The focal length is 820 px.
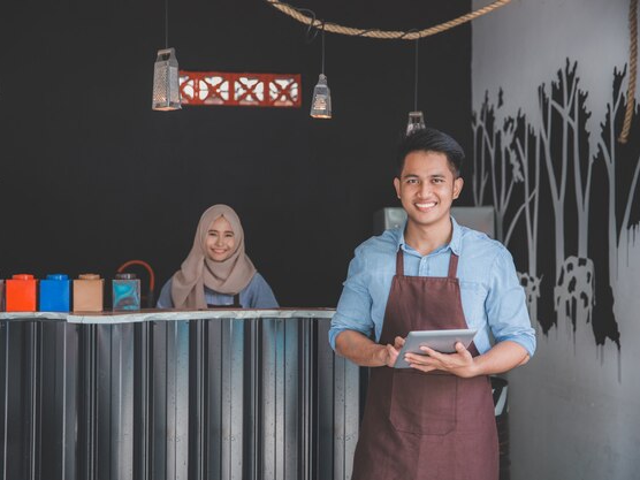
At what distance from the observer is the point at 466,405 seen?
2206 millimetres

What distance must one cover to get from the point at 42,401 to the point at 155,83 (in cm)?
142

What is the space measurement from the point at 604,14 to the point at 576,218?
0.96m

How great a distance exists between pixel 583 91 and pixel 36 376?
278 cm

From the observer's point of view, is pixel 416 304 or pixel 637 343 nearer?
pixel 416 304

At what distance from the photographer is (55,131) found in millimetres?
5802

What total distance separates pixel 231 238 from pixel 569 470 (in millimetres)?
2207

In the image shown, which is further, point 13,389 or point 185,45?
point 185,45

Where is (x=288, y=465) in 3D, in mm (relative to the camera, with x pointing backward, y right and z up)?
(-3277, -126, -900)

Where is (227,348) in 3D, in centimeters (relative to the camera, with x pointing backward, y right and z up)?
(-320, -36, -42)

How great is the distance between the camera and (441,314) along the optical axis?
2.21m

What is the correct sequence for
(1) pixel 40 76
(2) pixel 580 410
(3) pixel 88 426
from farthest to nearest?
(1) pixel 40 76, (2) pixel 580 410, (3) pixel 88 426

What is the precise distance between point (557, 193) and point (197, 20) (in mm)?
3003

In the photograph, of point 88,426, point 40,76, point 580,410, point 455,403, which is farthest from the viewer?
point 40,76

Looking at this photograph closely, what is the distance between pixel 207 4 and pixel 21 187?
1.86 m

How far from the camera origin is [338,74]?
6.02 meters

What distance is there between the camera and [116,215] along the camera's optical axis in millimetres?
5865

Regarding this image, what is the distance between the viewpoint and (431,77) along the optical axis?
6.09 m

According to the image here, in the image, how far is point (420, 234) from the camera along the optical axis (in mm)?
2274

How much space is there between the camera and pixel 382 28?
6.00 metres

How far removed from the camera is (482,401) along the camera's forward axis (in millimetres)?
2237

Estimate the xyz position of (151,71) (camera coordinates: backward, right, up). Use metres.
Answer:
(-5.88, -1.21, 1.20)

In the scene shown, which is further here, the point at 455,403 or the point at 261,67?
the point at 261,67
